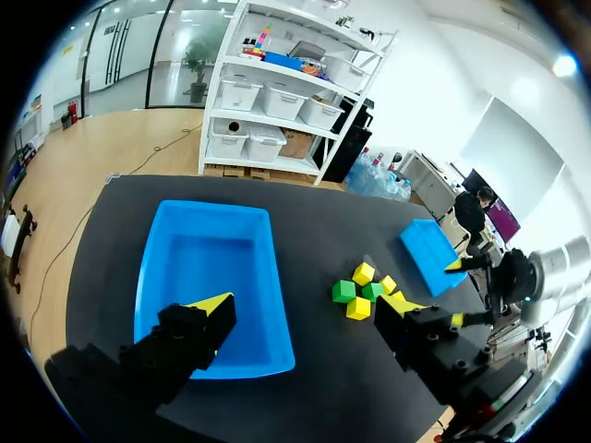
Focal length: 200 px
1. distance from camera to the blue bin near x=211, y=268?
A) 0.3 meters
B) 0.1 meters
A) 0.3 meters
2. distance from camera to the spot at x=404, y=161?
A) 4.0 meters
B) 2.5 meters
B) 2.5 meters
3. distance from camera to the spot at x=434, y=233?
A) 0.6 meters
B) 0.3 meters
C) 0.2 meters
A) 0.6 meters
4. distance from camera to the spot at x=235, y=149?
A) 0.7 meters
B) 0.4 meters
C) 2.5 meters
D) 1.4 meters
D) 1.4 meters
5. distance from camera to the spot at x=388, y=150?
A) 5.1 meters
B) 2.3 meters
B) 2.3 meters
